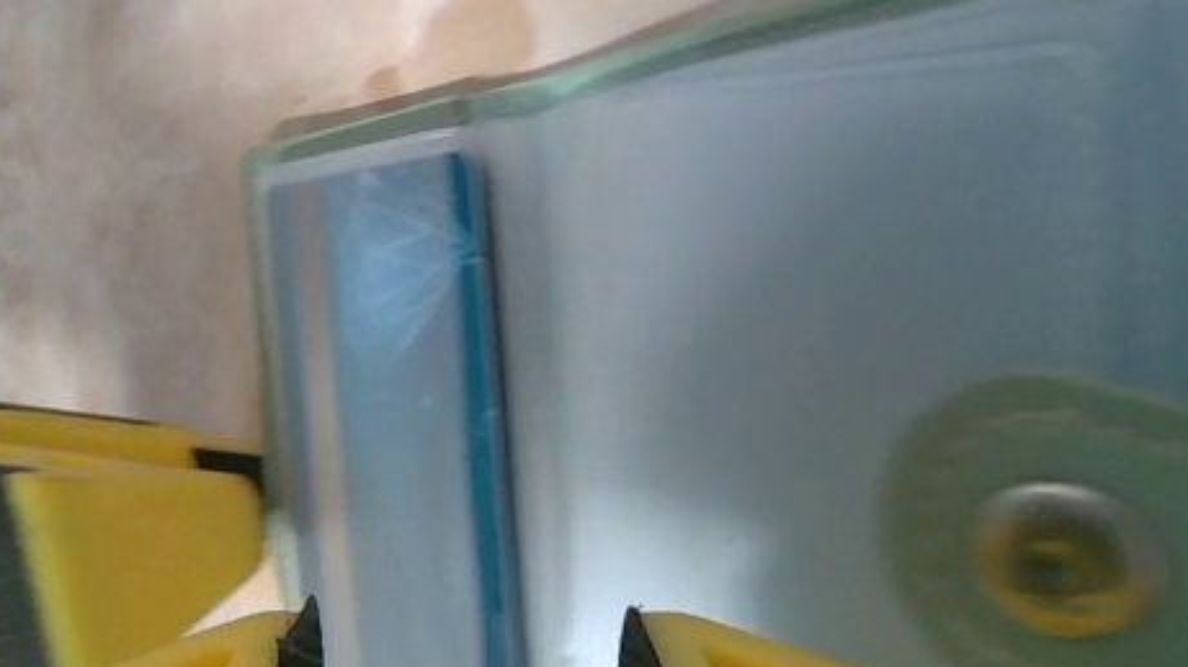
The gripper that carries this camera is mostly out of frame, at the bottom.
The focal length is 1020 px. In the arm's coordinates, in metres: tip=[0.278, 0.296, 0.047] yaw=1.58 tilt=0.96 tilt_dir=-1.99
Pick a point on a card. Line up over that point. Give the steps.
Card: at (387, 423)
Where the gripper would land: (720, 567)
Error right in the picture ≈ -0.057 m
Error up in the picture ≈ 0.007 m
Picture right, in the arm's axes = (cos(yaw), sin(yaw)) = (cos(1.58), sin(1.58)) = (-0.009, 1.000)
Picture up, in the arm's axes = (-sin(yaw), cos(yaw)) = (-1.000, -0.009)
Move = error right * picture right + error up * picture up = -0.057 * (-0.009, 1.000) + 0.007 * (-1.000, -0.009) = (-0.006, -0.057) m
New position = tip + move = (0.278, 0.296) + (-0.006, -0.057) = (0.272, 0.239) m
Distance to move = sqrt((-0.006)^2 + (-0.057)^2) = 0.057 m
Lined up before the move (within 0.02 m)? 0.057 >= 0.02, so no
